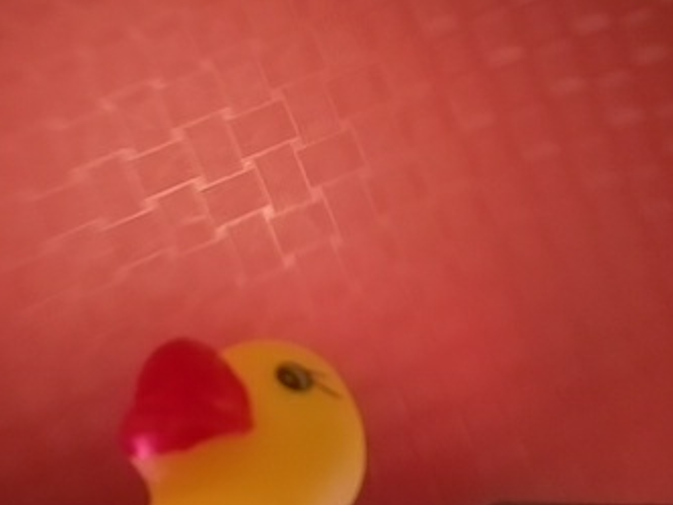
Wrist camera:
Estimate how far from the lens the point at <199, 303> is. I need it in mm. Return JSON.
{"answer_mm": 101}
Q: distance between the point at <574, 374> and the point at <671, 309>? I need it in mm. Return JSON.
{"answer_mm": 21}
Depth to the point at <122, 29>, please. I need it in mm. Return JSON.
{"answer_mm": 100}
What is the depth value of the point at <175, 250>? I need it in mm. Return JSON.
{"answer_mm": 101}
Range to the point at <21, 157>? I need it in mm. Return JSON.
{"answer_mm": 96}
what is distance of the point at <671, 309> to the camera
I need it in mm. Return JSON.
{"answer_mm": 119}
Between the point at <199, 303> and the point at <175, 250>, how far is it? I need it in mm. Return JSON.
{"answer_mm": 9}
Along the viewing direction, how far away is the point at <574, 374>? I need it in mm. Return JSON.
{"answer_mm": 115}
